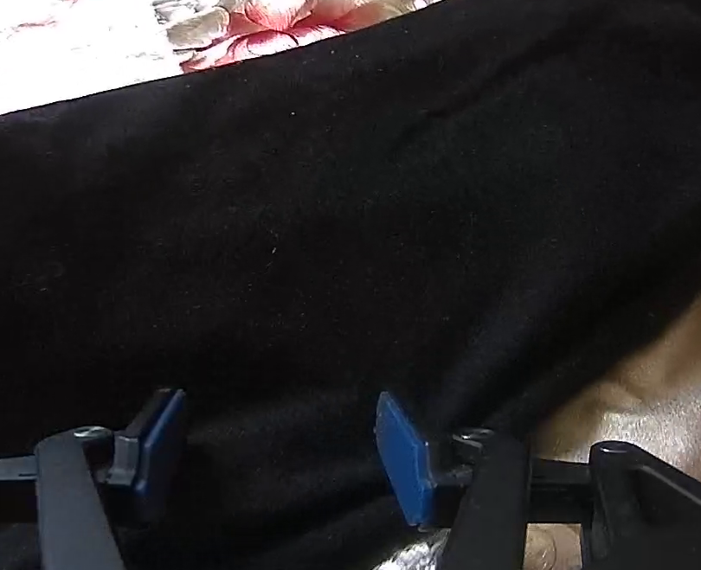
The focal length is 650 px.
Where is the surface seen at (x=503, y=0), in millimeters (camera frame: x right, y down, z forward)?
(68, -120, 253)

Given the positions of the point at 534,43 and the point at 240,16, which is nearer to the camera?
the point at 534,43

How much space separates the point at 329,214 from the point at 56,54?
222 millimetres

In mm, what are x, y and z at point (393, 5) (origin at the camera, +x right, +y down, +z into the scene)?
(24, -139, 302)

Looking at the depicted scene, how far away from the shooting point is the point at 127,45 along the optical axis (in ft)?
1.01

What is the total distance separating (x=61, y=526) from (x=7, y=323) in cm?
11.9

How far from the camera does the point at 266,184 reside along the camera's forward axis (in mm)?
202

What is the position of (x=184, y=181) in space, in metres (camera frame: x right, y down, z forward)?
(-0.054, -0.034, 0.203)

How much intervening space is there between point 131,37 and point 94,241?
175 millimetres

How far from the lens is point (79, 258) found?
0.18 metres

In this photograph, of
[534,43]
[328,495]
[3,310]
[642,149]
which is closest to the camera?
[328,495]

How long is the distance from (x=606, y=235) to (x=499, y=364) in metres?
0.05

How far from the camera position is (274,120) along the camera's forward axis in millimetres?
218

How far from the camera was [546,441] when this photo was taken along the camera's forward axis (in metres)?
0.16

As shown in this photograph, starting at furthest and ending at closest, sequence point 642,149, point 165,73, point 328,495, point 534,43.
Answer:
point 165,73
point 534,43
point 642,149
point 328,495

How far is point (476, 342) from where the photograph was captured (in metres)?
0.17

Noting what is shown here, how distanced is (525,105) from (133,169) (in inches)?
5.35

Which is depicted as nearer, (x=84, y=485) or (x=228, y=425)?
(x=84, y=485)

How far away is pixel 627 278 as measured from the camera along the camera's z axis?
177mm

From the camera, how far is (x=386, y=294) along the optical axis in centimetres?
18.1

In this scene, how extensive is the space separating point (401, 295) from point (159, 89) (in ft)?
0.39

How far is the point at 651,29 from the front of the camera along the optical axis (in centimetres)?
23.6

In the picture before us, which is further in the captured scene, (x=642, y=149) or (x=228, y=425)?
(x=642, y=149)
